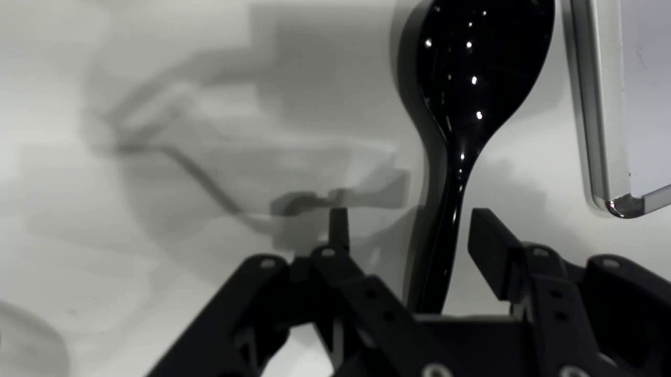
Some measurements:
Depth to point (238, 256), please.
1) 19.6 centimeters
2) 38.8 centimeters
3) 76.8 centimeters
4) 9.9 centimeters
1) 19.6 centimeters
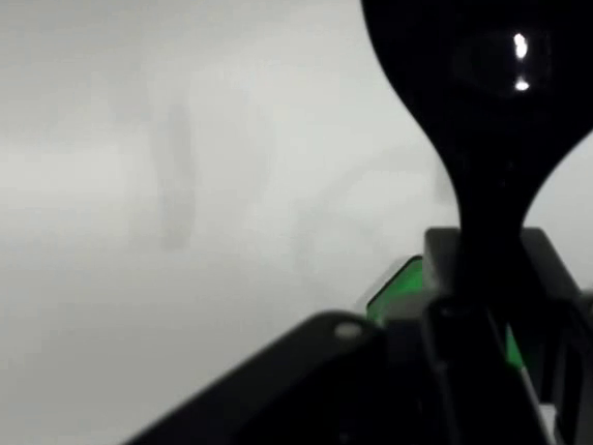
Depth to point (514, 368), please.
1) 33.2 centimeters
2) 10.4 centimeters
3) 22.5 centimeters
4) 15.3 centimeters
2) 10.4 centimeters
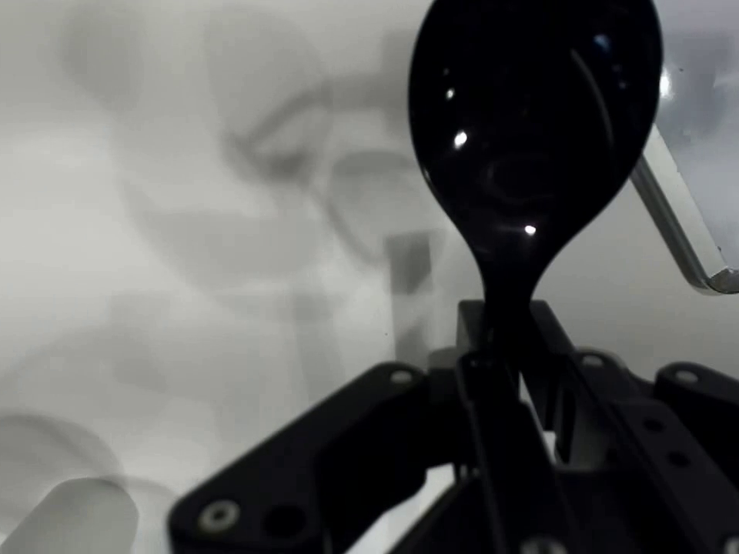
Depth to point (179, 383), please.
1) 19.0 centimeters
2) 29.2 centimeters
2) 29.2 centimeters
